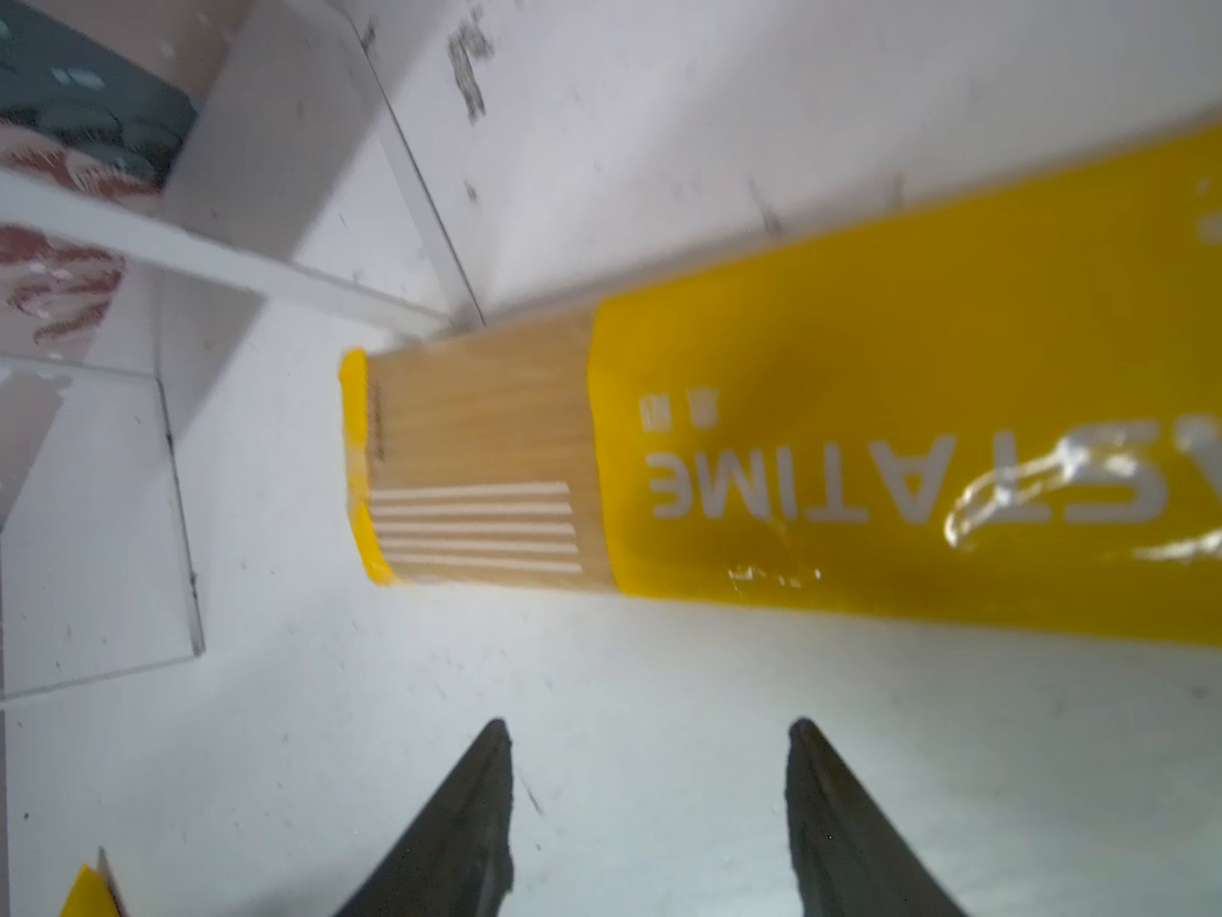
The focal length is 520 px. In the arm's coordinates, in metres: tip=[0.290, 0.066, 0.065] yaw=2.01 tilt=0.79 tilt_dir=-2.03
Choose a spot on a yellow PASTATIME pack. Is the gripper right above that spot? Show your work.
Yellow PASTATIME pack: at (1032, 406)
Going straight down, the gripper lands at: (750, 671)
Error right in the picture ≈ 0.064 m
Error up in the picture ≈ 0.057 m
Picture right, in the arm's axes = (cos(yaw), sin(yaw)) = (cos(2.01), sin(2.01)) = (-0.425, 0.905)
Picture up, in the arm's axes = (-sin(yaw), cos(yaw)) = (-0.905, -0.425)
Move = error right * picture right + error up * picture up = 0.064 * (-0.425, 0.905) + 0.057 * (-0.905, -0.425) = (-0.079, 0.034) m
Goal = tip + move = (0.290, 0.066) + (-0.079, 0.034) = (0.211, 0.100) m
Distance to move = sqrt((-0.079)^2 + 0.034^2) = 0.086 m
Lined up (within 0.02 m)? 0.086 >= 0.02, so no
